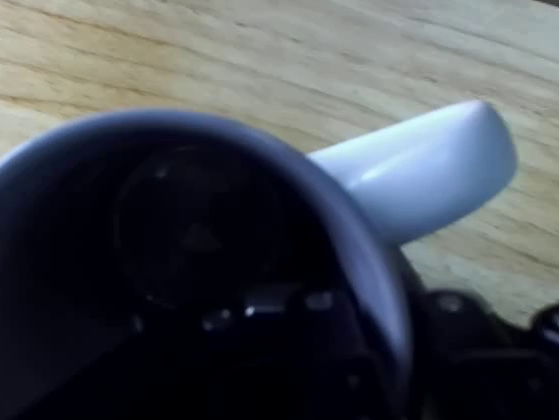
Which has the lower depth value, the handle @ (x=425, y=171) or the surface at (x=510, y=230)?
the handle @ (x=425, y=171)
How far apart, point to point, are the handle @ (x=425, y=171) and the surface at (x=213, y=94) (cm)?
12.7 cm
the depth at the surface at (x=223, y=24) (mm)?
258 mm
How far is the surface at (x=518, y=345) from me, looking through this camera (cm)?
12.2 cm
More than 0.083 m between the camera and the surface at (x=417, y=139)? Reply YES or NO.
YES
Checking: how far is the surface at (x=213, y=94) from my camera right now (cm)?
26.0 cm
